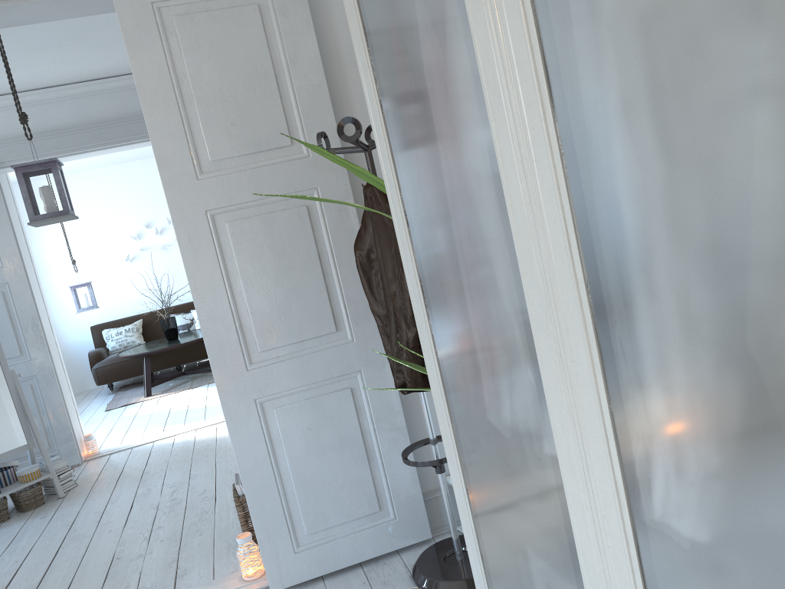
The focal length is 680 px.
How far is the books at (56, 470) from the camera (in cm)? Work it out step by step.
Edge pixels: (40, 468), (70, 468)
Real size ~ 20.9 cm
Apparent size = 70 - 40 = 30 px
Distance from the camera = focal length * real size / apparent size = 680 * 20.9 / 30 = 473.7 cm
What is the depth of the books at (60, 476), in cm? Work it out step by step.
Edge pixels: (42, 482), (74, 478)
Real size ~ 22.8 cm
Apparent size = sqrt((74 - 42)**2 + (482 - 478)**2) = 32 px
Distance from the camera = focal length * real size / apparent size = 680 * 22.8 / 32 = 484.5 cm
